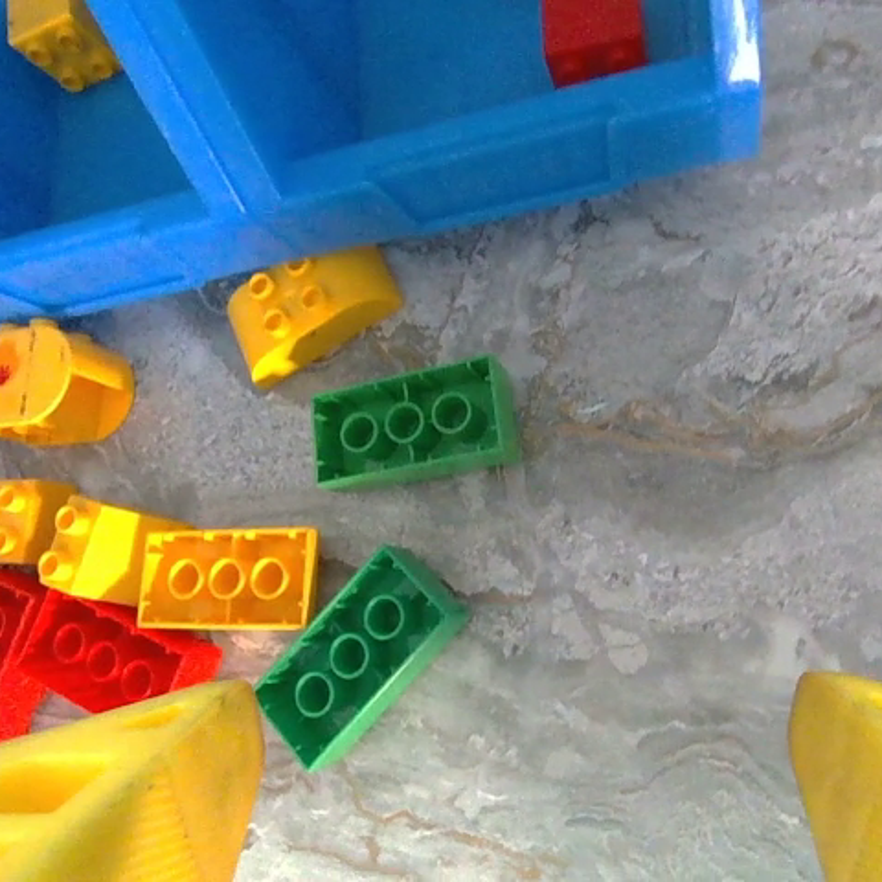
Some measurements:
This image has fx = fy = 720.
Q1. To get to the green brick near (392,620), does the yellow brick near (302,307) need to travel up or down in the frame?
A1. down

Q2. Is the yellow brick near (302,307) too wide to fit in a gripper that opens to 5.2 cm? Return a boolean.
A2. false

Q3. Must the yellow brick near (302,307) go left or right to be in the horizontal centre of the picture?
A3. right

